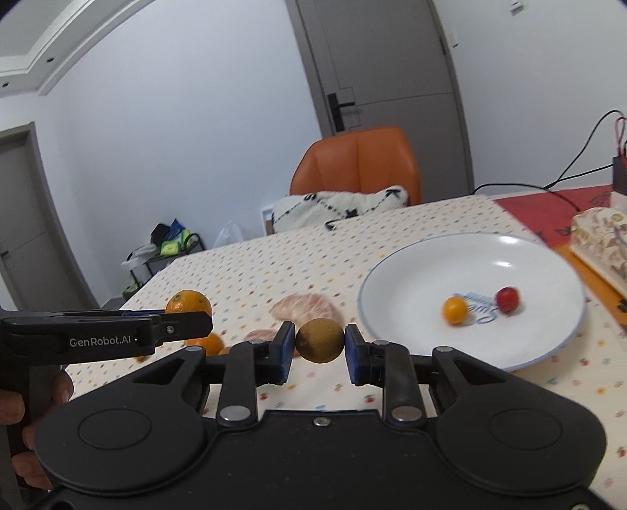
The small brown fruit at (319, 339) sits 5 inches from the camera.
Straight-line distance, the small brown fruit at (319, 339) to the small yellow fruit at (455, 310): 6 inches.
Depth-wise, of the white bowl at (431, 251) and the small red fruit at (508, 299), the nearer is the small red fruit.
